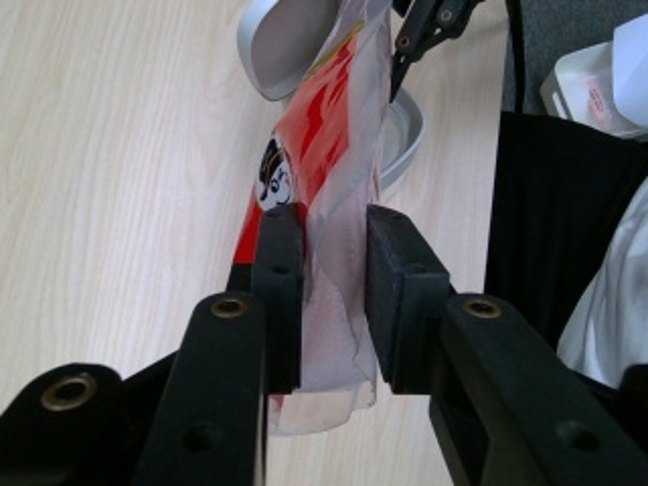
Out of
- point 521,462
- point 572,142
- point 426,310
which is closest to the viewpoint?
point 521,462

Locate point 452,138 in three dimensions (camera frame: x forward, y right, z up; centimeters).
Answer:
(38.5, 11.0, 9.0)

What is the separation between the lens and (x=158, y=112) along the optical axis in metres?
0.400

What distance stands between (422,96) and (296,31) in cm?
17.1

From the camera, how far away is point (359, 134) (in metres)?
0.110

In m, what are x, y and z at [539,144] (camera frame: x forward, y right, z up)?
(0.470, 0.225, 0.103)

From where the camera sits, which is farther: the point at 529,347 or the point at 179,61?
the point at 179,61

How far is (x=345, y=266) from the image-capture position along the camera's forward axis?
10.9 centimetres

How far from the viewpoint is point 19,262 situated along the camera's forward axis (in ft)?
1.240

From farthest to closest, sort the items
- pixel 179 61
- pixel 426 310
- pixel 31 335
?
pixel 179 61, pixel 31 335, pixel 426 310

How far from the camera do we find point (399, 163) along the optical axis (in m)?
0.276

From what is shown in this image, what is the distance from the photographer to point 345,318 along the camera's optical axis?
110 mm

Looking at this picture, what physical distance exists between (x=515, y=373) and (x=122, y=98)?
1.421 ft

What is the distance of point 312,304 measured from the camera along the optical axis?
10.6 cm

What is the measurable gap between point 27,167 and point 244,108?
21.0 cm

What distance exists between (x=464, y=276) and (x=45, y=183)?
381mm

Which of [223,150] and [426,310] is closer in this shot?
[426,310]

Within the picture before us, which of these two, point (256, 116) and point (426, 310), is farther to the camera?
point (256, 116)

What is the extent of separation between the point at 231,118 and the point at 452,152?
19.8 centimetres

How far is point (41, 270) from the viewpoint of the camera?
37.6 centimetres

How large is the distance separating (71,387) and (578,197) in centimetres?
48.1

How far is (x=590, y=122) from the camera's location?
0.958 meters

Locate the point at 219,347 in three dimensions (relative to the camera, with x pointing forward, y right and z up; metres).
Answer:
(0.067, -0.016, -0.016)
